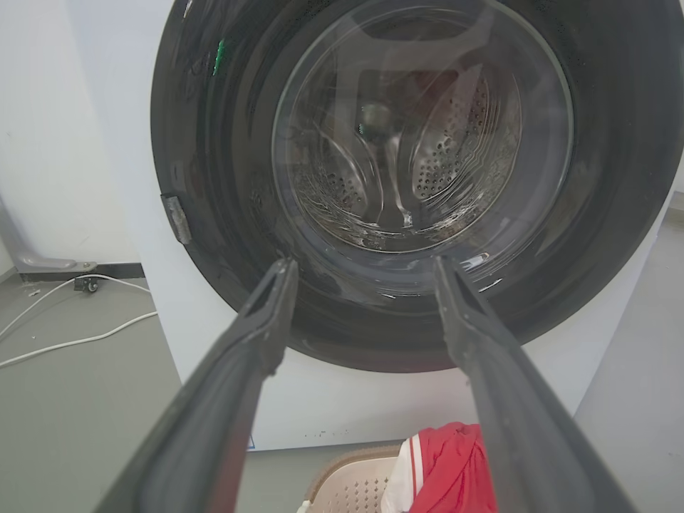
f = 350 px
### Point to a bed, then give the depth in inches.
not in frame

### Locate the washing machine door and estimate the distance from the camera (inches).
column 217, row 177, 13 inches

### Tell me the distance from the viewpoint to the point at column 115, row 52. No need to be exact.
12 inches

